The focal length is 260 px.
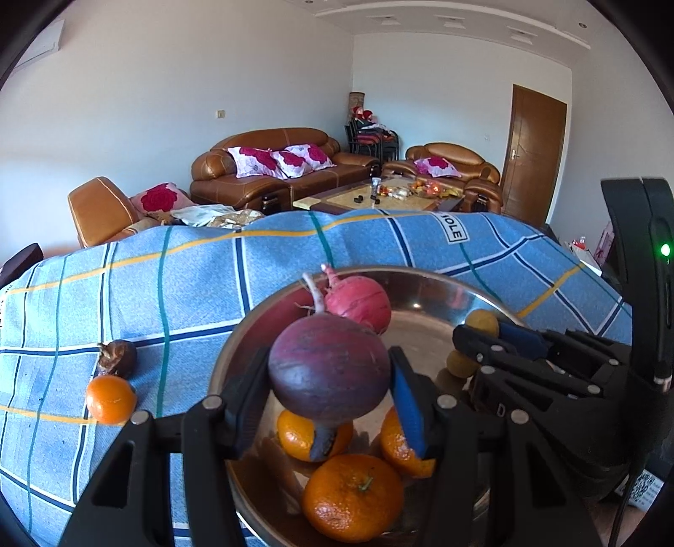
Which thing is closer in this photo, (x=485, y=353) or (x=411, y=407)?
(x=411, y=407)

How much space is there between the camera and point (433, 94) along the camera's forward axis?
282.9 centimetres

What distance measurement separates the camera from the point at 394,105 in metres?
3.232

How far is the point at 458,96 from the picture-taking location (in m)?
2.660

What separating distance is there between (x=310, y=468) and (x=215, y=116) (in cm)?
288.3

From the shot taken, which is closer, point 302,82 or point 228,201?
point 228,201

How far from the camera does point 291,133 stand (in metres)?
2.639

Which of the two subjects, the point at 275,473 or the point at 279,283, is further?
the point at 279,283

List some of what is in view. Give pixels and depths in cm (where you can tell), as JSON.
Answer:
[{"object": "brown fruit", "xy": [119, 358], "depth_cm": 14.7}, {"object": "small yellow fruit", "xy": [481, 323], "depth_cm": 15.0}, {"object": "blue checked cloth", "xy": [177, 303], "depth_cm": 19.6}, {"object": "door", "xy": [535, 155]}, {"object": "pink radish", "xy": [358, 301], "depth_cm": 17.4}, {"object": "steel bowl", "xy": [425, 290], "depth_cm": 21.6}]

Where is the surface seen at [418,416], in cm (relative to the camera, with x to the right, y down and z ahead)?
(2.8, 4.1, 7.1)

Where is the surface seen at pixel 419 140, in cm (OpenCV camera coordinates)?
(138.3, -227.1, 333.7)

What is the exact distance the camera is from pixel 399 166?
293.1cm

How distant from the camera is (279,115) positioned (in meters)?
2.620

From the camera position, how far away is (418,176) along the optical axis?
2.740 metres

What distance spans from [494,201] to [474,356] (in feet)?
10.073

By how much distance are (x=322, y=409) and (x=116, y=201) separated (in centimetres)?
125.8

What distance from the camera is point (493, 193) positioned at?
2396 mm

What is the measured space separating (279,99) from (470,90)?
2733 millimetres
